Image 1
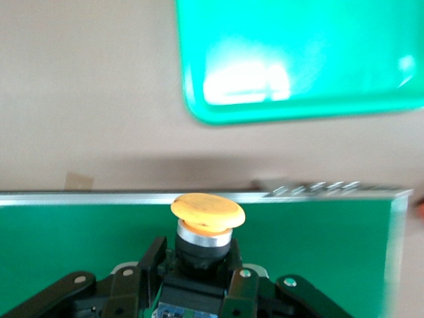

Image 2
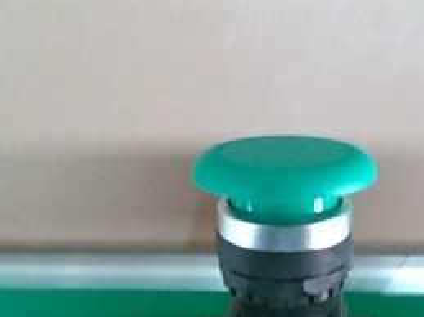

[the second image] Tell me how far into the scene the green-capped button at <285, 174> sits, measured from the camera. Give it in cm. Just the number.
12.5

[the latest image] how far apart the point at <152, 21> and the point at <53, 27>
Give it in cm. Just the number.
4.1

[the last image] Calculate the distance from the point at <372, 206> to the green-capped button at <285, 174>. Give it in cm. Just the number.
14.3

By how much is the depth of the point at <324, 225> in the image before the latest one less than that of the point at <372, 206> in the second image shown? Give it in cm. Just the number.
4.9

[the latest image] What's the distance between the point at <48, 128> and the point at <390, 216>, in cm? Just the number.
14.6

